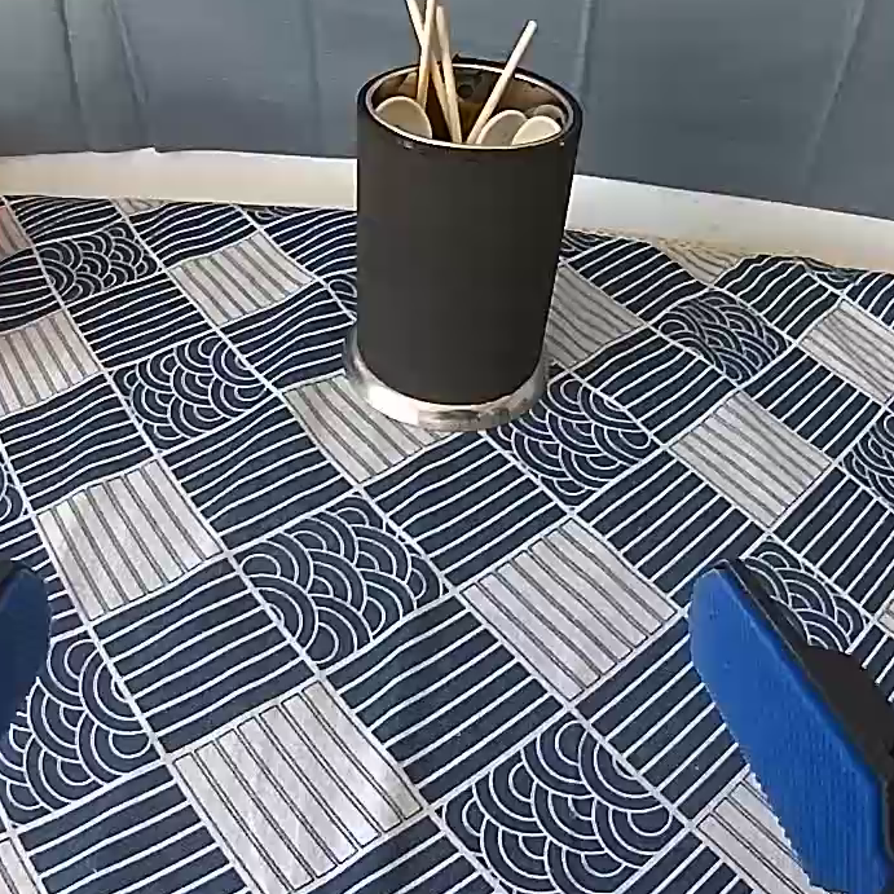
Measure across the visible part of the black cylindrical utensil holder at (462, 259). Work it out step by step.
Real size ≈ 9.9 cm
Edges: (357, 246), (559, 253)
Size in pixels = √((559 - 357)² + (253 - 246)²) = 202 px
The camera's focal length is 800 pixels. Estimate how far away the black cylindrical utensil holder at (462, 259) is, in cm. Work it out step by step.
Depth = focal length · real size / size in pixels = 800 · 9.9 / 202 = 39.2 cm
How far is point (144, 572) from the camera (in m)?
0.353
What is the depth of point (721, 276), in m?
0.525
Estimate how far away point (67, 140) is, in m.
0.652
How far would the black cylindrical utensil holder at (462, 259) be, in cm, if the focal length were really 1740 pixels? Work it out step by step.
Depth = focal length · real size / size in pixels = 1740 · 9.9 / 202 = 85.3 cm
